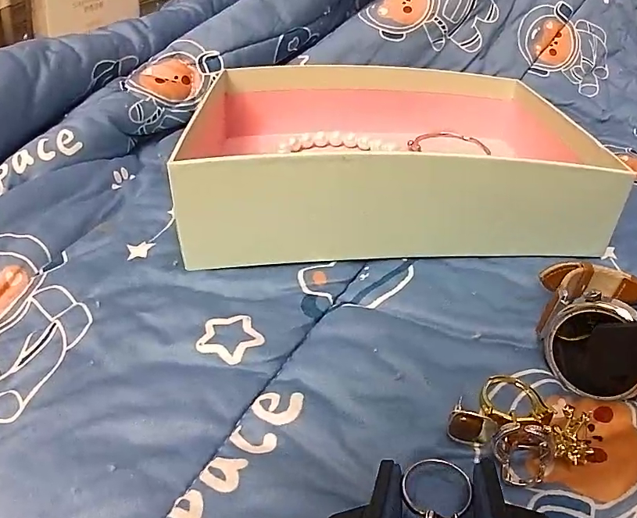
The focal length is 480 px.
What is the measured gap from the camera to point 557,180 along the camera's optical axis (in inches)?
7.22

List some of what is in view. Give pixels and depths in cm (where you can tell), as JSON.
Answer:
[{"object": "thin ring", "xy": [435, 504]}, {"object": "quilt", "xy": [129, 371], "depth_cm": 14.9}]

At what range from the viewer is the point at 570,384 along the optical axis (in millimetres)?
143

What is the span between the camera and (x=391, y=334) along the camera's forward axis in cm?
16.7

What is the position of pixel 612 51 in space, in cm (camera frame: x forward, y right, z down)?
(39.0, 27.6, -22.8)

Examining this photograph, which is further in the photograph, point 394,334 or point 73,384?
point 394,334

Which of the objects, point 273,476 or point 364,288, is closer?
point 273,476

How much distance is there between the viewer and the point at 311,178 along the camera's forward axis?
179 millimetres

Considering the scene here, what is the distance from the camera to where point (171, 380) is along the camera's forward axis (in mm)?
148

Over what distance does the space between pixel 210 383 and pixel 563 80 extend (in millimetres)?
407

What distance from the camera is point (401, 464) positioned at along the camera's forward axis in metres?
0.124

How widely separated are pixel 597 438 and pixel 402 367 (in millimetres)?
69

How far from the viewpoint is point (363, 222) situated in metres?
0.193

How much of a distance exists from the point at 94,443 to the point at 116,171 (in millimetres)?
184

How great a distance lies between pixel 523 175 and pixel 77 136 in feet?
0.791

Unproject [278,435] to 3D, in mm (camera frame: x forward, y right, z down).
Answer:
(133, -13, 50)

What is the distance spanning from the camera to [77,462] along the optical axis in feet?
0.395

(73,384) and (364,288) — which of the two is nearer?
(73,384)
